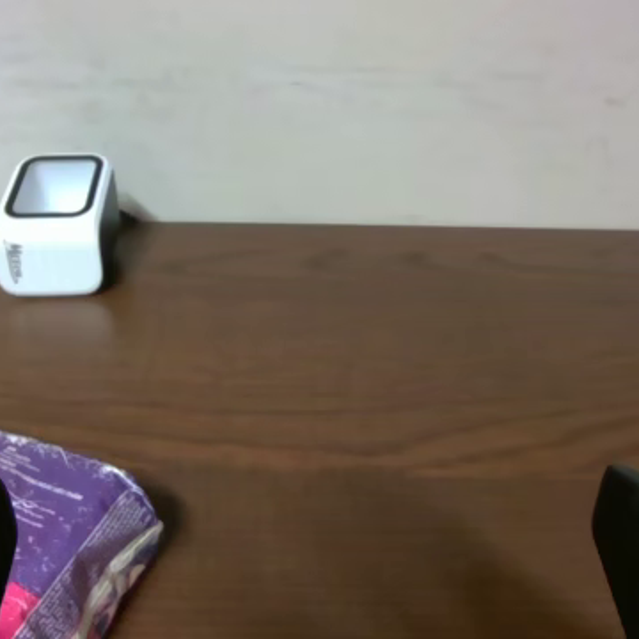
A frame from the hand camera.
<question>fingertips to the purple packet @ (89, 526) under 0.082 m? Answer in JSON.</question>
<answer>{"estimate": false}</answer>
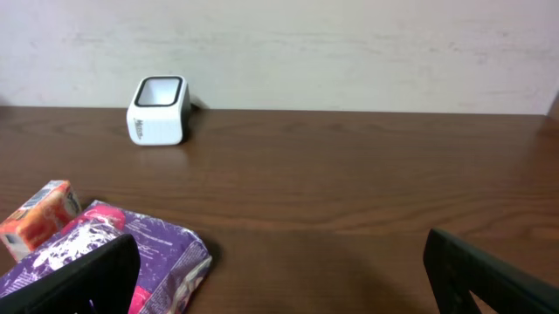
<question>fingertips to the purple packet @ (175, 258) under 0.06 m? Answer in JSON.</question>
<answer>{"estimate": false}</answer>
